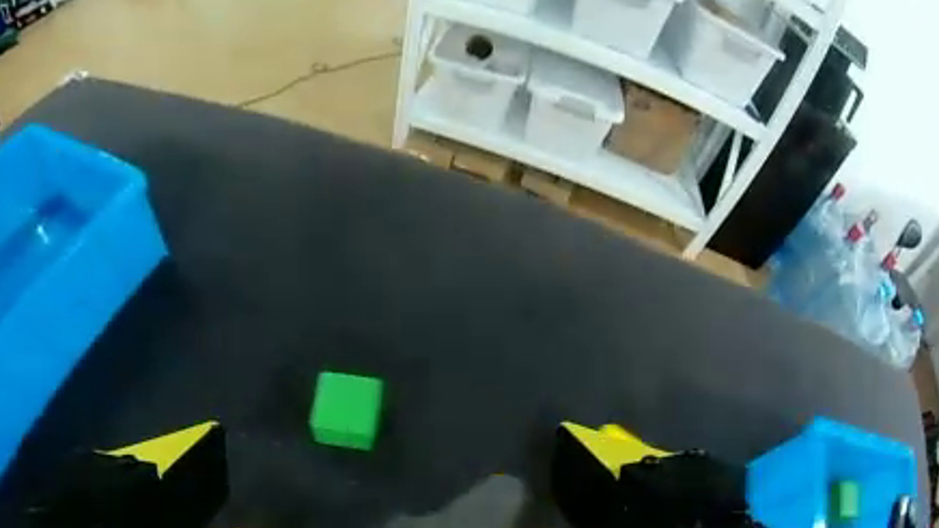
Q1. The green cube near (345, 406) less wide than 0.7 inches?
(1) No
(2) Yes
A1. 1

Q2. In this picture, how far from the camera is the green cube near (345, 406)?
(1) 4.6 inches
(2) 1.4 inches
(3) 8.1 inches
(4) 2.6 inches
A2. 3

